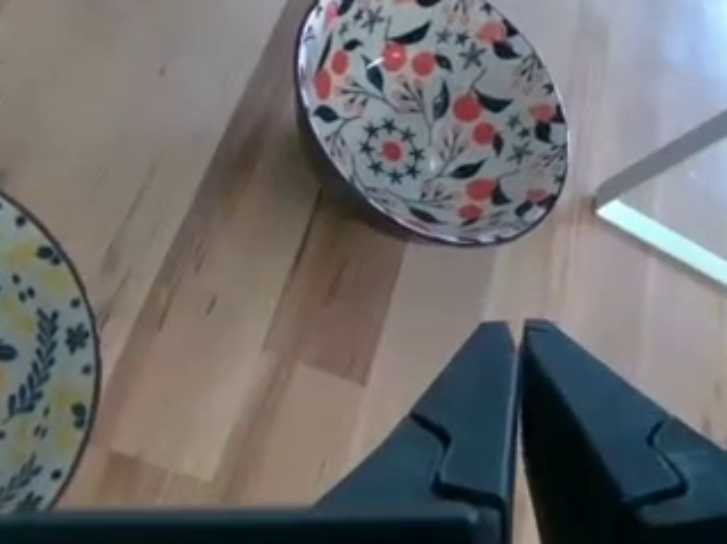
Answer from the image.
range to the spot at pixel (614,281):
0.365 m
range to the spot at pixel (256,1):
0.326 m
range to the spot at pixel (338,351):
0.292 m
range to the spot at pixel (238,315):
0.281 m
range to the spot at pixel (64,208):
0.267 m
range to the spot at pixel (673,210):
0.402 m
